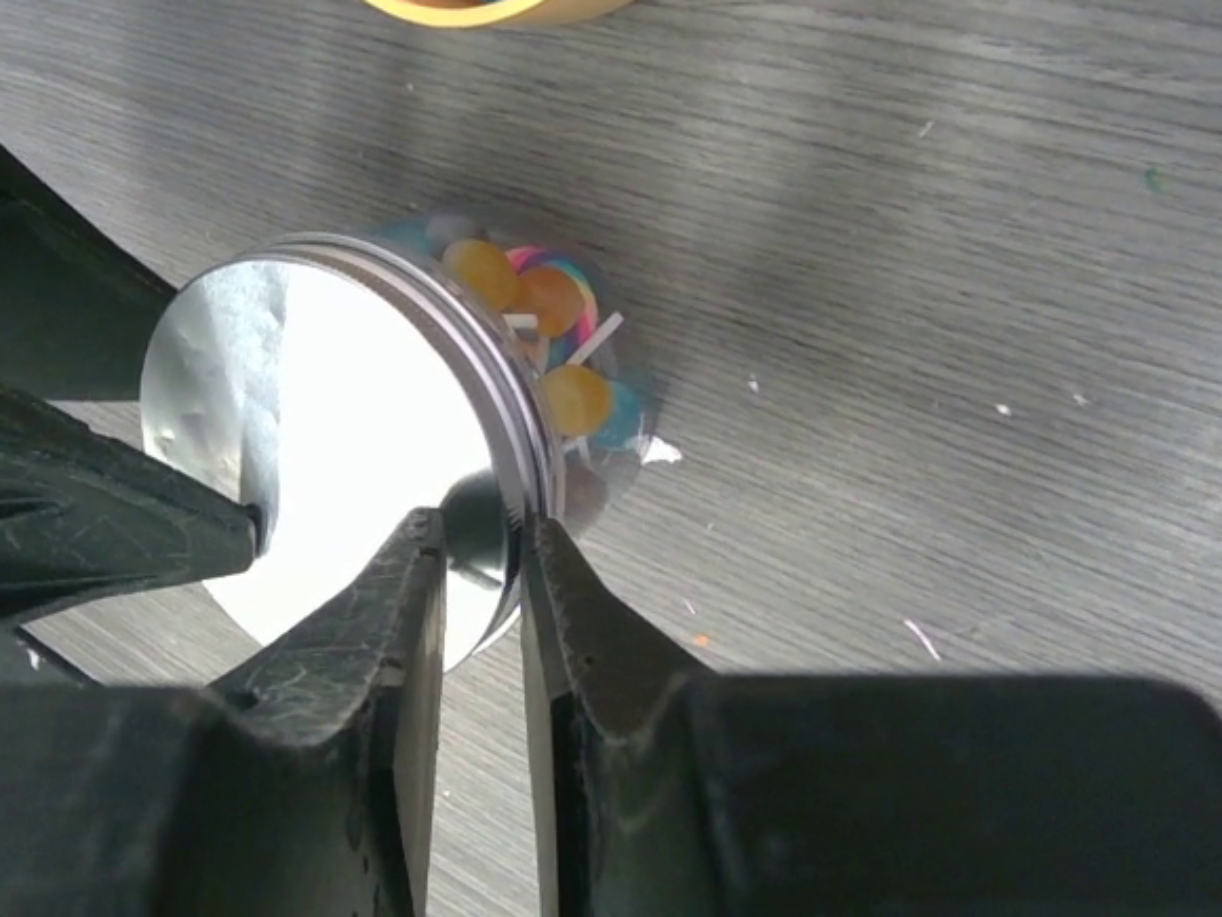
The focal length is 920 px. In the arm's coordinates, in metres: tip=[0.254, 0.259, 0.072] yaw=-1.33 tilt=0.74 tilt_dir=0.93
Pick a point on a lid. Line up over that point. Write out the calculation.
Lid: pixel (293, 391)
Where the gripper would land: (571, 468)
Gap right in the image ~ -0.035 m
Gap up in the image ~ 0.020 m
Image right, in the arm's axes = (cos(yaw), sin(yaw)) = (cos(-1.33), sin(-1.33)) = (0.238, -0.971)
Image up, in the arm's axes = (-sin(yaw), cos(yaw)) = (0.971, 0.238)
Move = gap right * image right + gap up * image up = -0.035 * (0.238, -0.971) + 0.020 * (0.971, 0.238) = (0.011, 0.039) m
Goal = tip + move = (0.254, 0.259) + (0.011, 0.039) = (0.265, 0.298) m
Length of the move = sqrt(0.011**2 + 0.039**2) = 0.041 m
Already lined up (within 0.02 m)? 0.041 >= 0.02, so no
